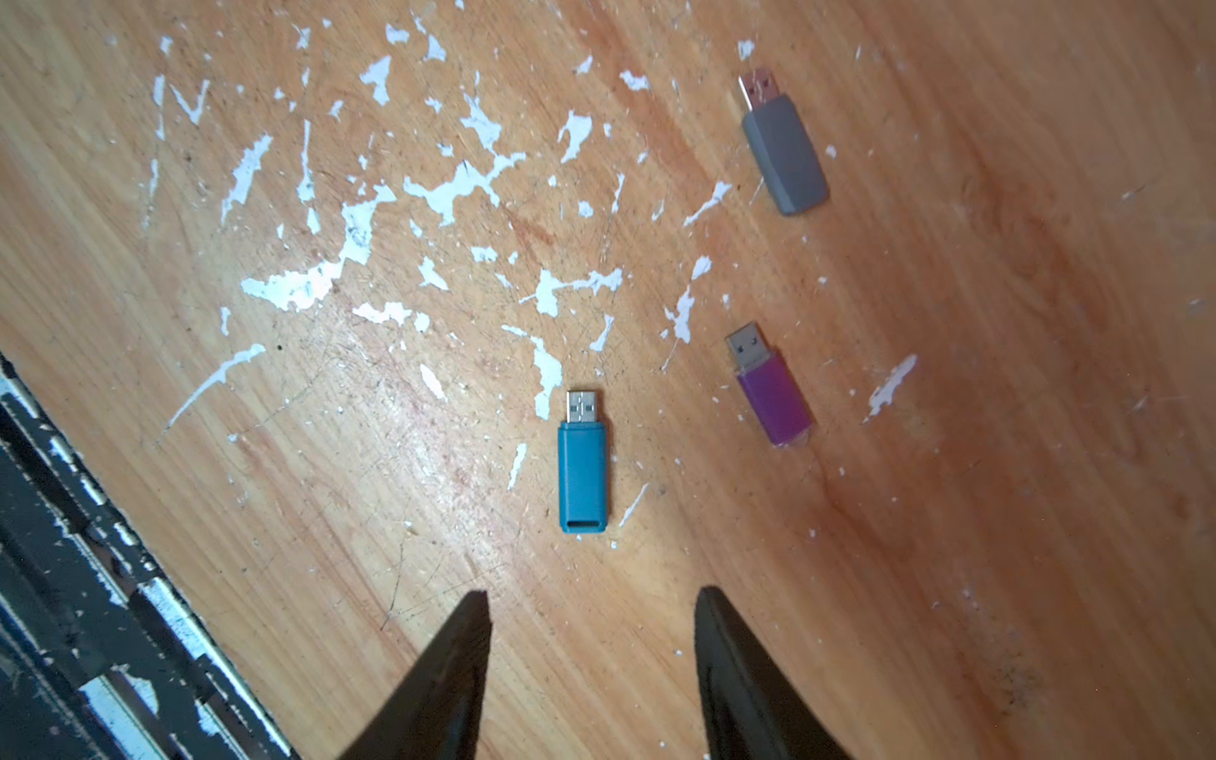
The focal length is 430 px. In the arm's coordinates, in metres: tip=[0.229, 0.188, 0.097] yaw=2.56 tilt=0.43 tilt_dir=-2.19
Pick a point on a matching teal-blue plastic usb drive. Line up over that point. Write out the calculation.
Matching teal-blue plastic usb drive: at (582, 474)
Where the gripper would land: (596, 498)
Error right in the image ~ -0.005 m
Error up in the image ~ 0.010 m
Image right, in the arm's axes = (cos(yaw), sin(yaw)) = (cos(2.56), sin(2.56)) = (-0.836, 0.549)
Image up, in the arm's axes = (-sin(yaw), cos(yaw)) = (-0.549, -0.836)
Move = error right * image right + error up * image up = -0.005 * (-0.836, 0.549) + 0.010 * (-0.549, -0.836) = (-0.001, -0.011) m
Goal = tip + move = (0.229, 0.188) + (-0.001, -0.011) = (0.228, 0.177) m
Length of the move = sqrt((-0.001)**2 + (-0.011)**2) = 0.011 m
Lined up before the move (within 0.02 m)? 0.011 < 0.02, so yes
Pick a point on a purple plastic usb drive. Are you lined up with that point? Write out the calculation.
Purple plastic usb drive: at (774, 394)
Where the gripper would land: (596, 498)
Error right in the image ~ 0.072 m
Error up in the image ~ 0.041 m
Image right, in the arm's axes = (cos(yaw), sin(yaw)) = (cos(2.56), sin(2.56)) = (-0.836, 0.549)
Image up, in the arm's axes = (-sin(yaw), cos(yaw)) = (-0.549, -0.836)
Move = error right * image right + error up * image up = 0.072 * (-0.836, 0.549) + 0.041 * (-0.549, -0.836) = (-0.083, 0.005) m
Goal = tip + move = (0.229, 0.188) + (-0.083, 0.005) = (0.146, 0.193) m
Length of the move = sqrt((-0.083)**2 + 0.005**2) = 0.083 m
Lined up (within 0.02 m)? 0.083 >= 0.02, so no
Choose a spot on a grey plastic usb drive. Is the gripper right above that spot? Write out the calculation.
Grey plastic usb drive: at (782, 155)
Where the gripper would land: (596, 498)
Error right in the image ~ 0.074 m
Error up in the image ~ 0.130 m
Image right, in the arm's axes = (cos(yaw), sin(yaw)) = (cos(2.56), sin(2.56)) = (-0.836, 0.549)
Image up, in the arm's axes = (-sin(yaw), cos(yaw)) = (-0.549, -0.836)
Move = error right * image right + error up * image up = 0.074 * (-0.836, 0.549) + 0.130 * (-0.549, -0.836) = (-0.133, -0.068) m
Goal = tip + move = (0.229, 0.188) + (-0.133, -0.068) = (0.096, 0.120) m
Length of the move = sqrt((-0.133)**2 + (-0.068)**2) = 0.149 m
Lined up (within 0.02 m)? 0.149 >= 0.02, so no
